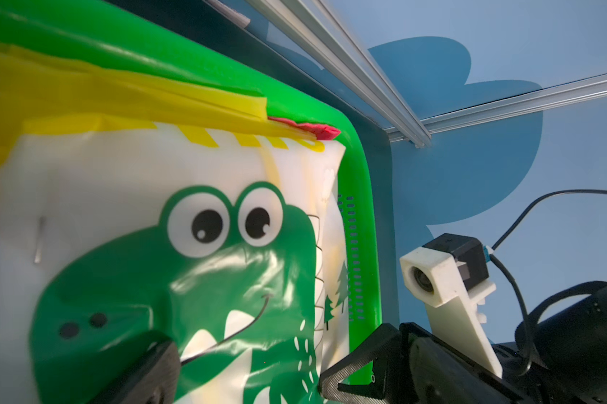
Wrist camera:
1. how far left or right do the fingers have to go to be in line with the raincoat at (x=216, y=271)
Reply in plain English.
Something like 3cm left.
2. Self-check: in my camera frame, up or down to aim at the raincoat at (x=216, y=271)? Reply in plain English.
Go up.
